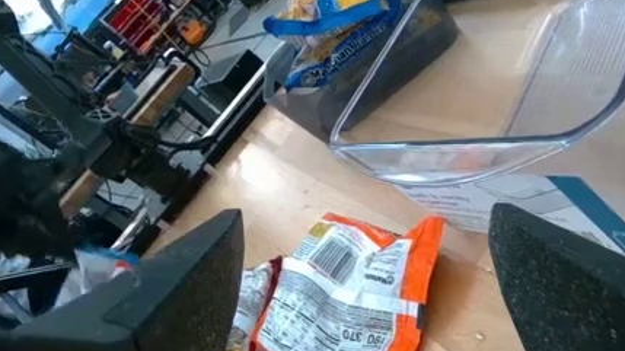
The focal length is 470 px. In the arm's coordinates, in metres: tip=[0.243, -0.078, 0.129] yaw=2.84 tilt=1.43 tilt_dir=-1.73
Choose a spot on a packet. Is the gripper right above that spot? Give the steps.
Packet: pixel (340, 332)
Spot straight below the gripper: below the picture
Gap right in the picture ~ -0.114 m
Gap up in the picture ~ 0.094 m
Picture right, in the arm's axes = (cos(yaw), sin(yaw)) = (cos(2.84), sin(2.84)) = (-0.955, 0.297)
Picture up, in the arm's axes = (-sin(yaw), cos(yaw)) = (-0.297, -0.955)
Move = gap right * picture right + gap up * picture up = -0.114 * (-0.955, 0.297) + 0.094 * (-0.297, -0.955) = (0.081, -0.124) m
Target = tip + move = (0.243, -0.078) + (0.081, -0.124) = (0.324, -0.202) m
Length of the move = sqrt(0.081**2 + (-0.124)**2) = 0.148 m
Lined up (within 0.02 m)? 0.148 >= 0.02, so no
